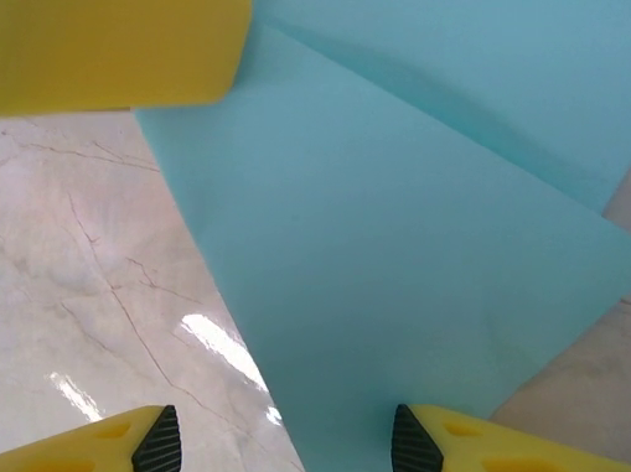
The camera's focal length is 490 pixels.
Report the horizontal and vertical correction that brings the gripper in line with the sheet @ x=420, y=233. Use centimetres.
Right 2.6 cm; up 3.4 cm.

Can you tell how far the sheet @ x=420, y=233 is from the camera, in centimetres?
9.3 cm.

